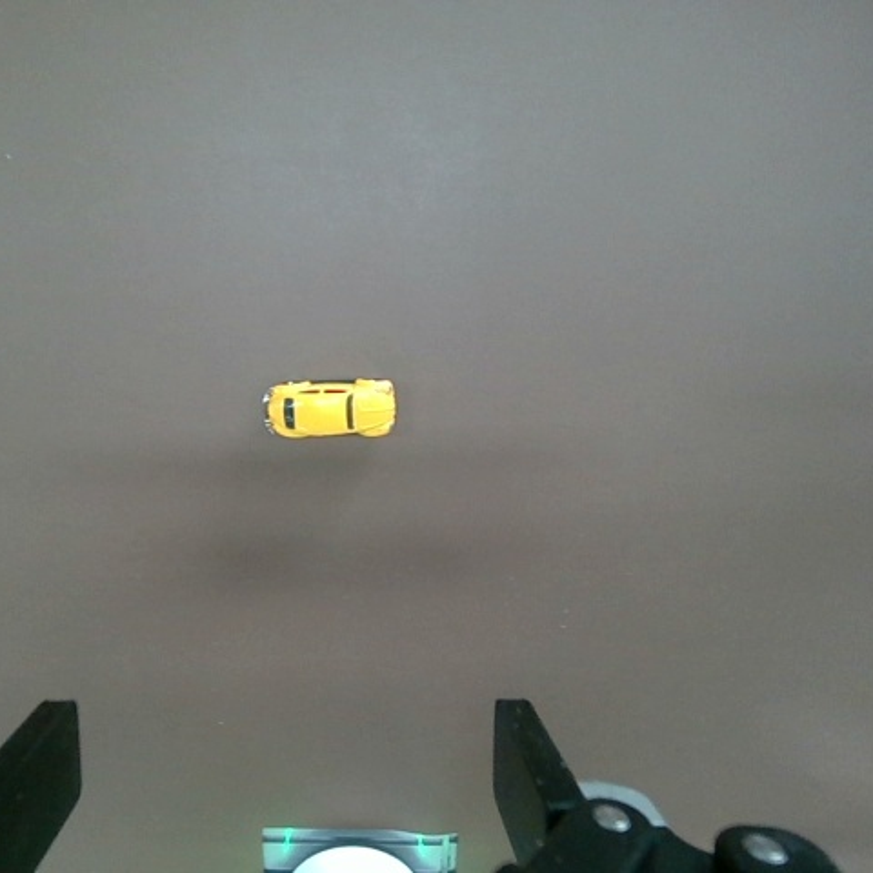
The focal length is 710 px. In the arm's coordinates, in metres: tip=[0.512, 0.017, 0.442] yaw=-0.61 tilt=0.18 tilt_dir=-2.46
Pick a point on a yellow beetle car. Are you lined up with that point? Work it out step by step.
Yellow beetle car: pixel (324, 408)
Where the gripper would land: (345, 384)
Offset right in the image: about -0.017 m
Offset up in the image: about -0.016 m
Image right, in the arm's axes = (cos(yaw), sin(yaw)) = (cos(-0.61), sin(-0.61)) = (0.820, -0.573)
Image up, in the arm's axes = (-sin(yaw), cos(yaw)) = (0.573, 0.820)
Move = offset right * image right + offset up * image up = -0.017 * (0.820, -0.573) + (-0.016) * (0.573, 0.820) = (-0.023, -0.003) m
Target = tip + move = (0.512, 0.017) + (-0.023, -0.003) = (0.489, 0.014) m
Length of the move = sqrt((-0.023)^2 + (-0.003)^2) = 0.023 m
Lined up (within 0.02 m)? 0.023 >= 0.02, so no
